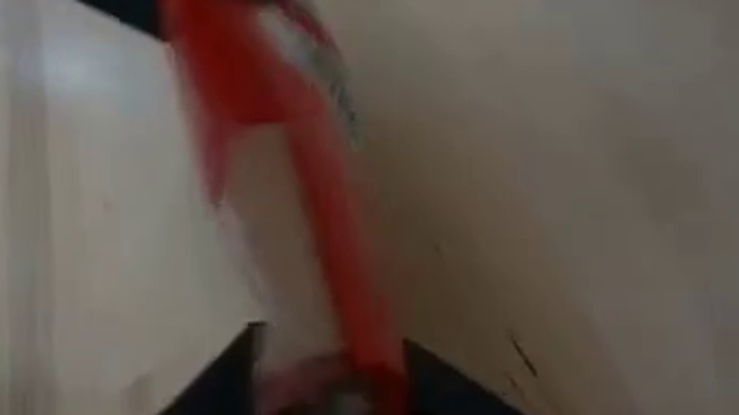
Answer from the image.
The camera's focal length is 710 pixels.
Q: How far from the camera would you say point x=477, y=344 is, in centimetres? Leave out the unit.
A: 15.3
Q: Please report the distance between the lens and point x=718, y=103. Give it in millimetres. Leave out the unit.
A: 151
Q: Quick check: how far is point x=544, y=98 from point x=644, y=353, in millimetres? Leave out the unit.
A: 63
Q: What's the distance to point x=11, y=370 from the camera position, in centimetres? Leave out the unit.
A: 23.3
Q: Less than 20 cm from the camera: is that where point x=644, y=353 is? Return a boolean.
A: True
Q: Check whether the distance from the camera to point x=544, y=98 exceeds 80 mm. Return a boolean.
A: True
